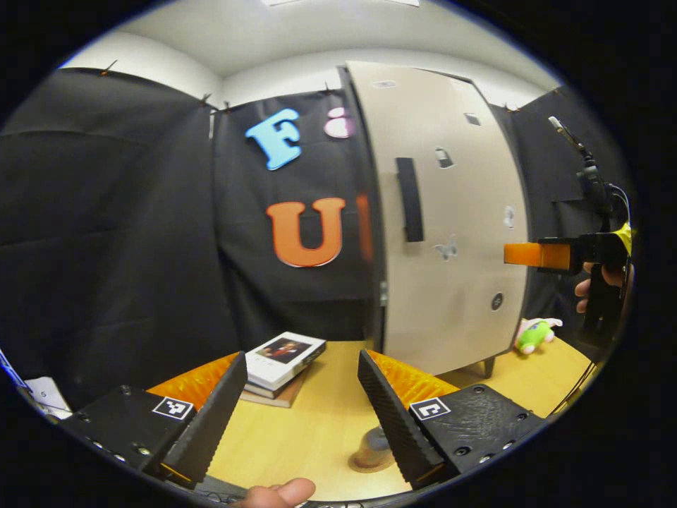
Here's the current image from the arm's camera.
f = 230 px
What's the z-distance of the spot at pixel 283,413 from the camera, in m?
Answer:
Approximately 0.414 m
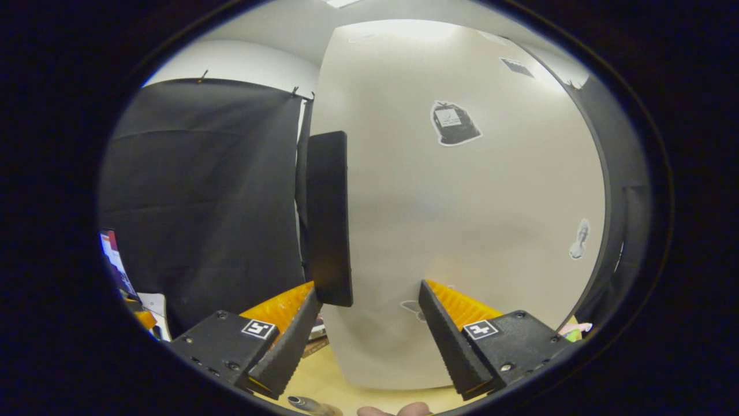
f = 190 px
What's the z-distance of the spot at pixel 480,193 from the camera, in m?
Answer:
Approximately 0.142 m
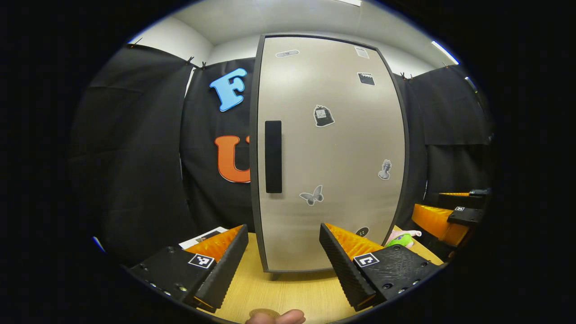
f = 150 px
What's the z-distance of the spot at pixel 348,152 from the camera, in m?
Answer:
Approximately 0.272 m
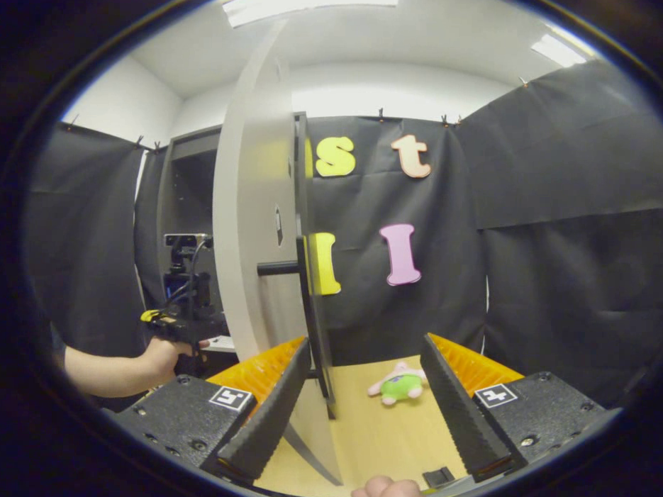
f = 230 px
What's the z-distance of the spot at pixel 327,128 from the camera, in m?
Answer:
Approximately 1.042 m
